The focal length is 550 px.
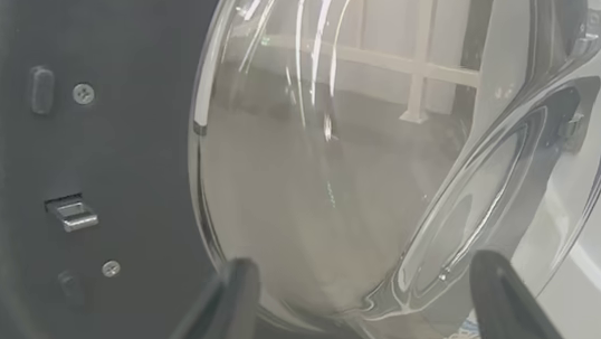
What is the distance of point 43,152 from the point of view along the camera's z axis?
213 mm

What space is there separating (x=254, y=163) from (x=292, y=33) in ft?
0.201

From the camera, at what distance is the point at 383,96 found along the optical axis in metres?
0.266

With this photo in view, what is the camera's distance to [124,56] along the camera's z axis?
0.221 meters

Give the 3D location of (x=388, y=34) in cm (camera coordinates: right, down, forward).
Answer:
(4.3, -6.4, 26.2)

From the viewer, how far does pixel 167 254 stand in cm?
26.1

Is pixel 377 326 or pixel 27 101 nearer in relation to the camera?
pixel 27 101

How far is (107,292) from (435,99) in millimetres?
179

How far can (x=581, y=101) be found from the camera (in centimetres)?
32.9

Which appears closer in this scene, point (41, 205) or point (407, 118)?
point (41, 205)

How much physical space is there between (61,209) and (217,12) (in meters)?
0.100

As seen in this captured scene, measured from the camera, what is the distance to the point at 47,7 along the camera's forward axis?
0.201 m

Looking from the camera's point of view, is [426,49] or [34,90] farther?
[426,49]

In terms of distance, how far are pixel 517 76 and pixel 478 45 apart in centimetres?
3.4

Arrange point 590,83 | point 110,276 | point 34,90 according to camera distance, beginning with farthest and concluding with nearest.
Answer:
1. point 590,83
2. point 110,276
3. point 34,90

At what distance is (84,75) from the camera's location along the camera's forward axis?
8.43 inches

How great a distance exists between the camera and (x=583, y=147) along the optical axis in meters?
0.346

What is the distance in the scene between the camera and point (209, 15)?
23.8 cm

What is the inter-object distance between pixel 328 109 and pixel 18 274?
14.4 centimetres

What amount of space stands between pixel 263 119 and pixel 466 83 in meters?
0.109

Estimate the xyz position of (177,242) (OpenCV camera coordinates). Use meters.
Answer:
(-0.056, 0.035, 0.262)

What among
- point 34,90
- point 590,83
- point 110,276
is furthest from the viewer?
point 590,83

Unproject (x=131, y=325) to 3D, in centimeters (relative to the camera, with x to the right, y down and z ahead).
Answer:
(-7.8, 7.3, 26.2)
